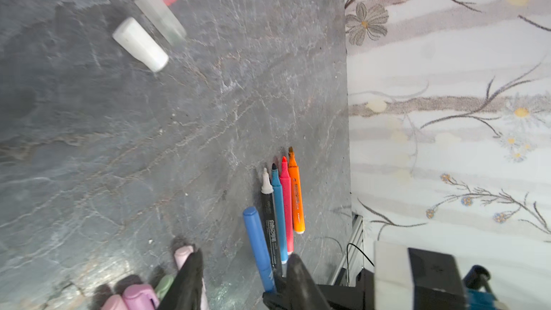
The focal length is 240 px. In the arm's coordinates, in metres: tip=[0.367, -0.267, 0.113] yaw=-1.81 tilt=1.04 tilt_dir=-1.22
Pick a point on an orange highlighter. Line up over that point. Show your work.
Orange highlighter: at (293, 170)
Going straight down, the gripper lands at: (118, 216)
Error right in the picture ≈ 0.230 m
Error up in the picture ≈ 0.003 m
Picture right, in the arm's axes = (cos(yaw), sin(yaw)) = (cos(-1.81), sin(-1.81)) = (-0.237, -0.972)
Picture up, in the arm's axes = (-sin(yaw), cos(yaw)) = (0.972, -0.237)
Move = error right × picture right + error up × picture up = 0.230 × (-0.237, -0.972) + 0.003 × (0.972, -0.237) = (-0.052, -0.224) m
New position = tip + move = (0.367, -0.267) + (-0.052, -0.224) = (0.315, -0.491) m
Distance to move = √((-0.052)² + (-0.224)²) = 0.230 m
Lined up already (within 0.02 m)? 0.230 ≥ 0.02, so no
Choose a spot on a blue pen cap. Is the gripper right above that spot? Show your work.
Blue pen cap: at (250, 214)
Going straight down, the gripper lands at: (118, 216)
Error right in the picture ≈ 0.085 m
Error up in the picture ≈ -0.013 m
Picture right, in the arm's axes = (cos(yaw), sin(yaw)) = (cos(-1.81), sin(-1.81)) = (-0.237, -0.972)
Picture up, in the arm's axes = (-sin(yaw), cos(yaw)) = (0.972, -0.237)
Move = error right × picture right + error up × picture up = 0.085 × (-0.237, -0.972) + (-0.013) × (0.972, -0.237) = (-0.033, -0.080) m
New position = tip + move = (0.367, -0.267) + (-0.033, -0.080) = (0.334, -0.347) m
Distance to move = √((-0.033)² + (-0.080)²) = 0.087 m
Lined up (within 0.02 m)? 0.087 ≥ 0.02, so no
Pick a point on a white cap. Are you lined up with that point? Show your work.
White cap: at (131, 36)
Going straight down, the gripper lands at: (118, 216)
Error right in the picture ≈ -0.002 m
Error up in the picture ≈ 0.104 m
Picture right, in the arm's axes = (cos(yaw), sin(yaw)) = (cos(-1.81), sin(-1.81)) = (-0.237, -0.972)
Picture up, in the arm's axes = (-sin(yaw), cos(yaw)) = (0.972, -0.237)
Move = error right × picture right + error up × picture up = -0.002 × (-0.237, -0.972) + 0.104 × (0.972, -0.237) = (0.102, -0.023) m
New position = tip + move = (0.367, -0.267) + (0.102, -0.023) = (0.469, -0.290) m
Distance to move = √(0.102² + (-0.023)²) = 0.105 m
Lined up (within 0.02 m)? 0.105 ≥ 0.02, so no
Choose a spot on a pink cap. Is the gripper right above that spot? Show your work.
Pink cap: at (141, 299)
Going straight down, the gripper lands at: (118, 216)
Error right in the picture ≈ 0.010 m
Error up in the picture ≈ -0.050 m
Picture right, in the arm's axes = (cos(yaw), sin(yaw)) = (cos(-1.81), sin(-1.81)) = (-0.237, -0.972)
Picture up, in the arm's axes = (-sin(yaw), cos(yaw)) = (0.972, -0.237)
Move = error right × picture right + error up × picture up = 0.010 × (-0.237, -0.972) + (-0.050) × (0.972, -0.237) = (-0.051, 0.002) m
New position = tip + move = (0.367, -0.267) + (-0.051, 0.002) = (0.316, -0.265) m
Distance to move = √((-0.051)² + 0.002²) = 0.051 m
Lined up (within 0.02 m)? 0.051 ≥ 0.02, so no
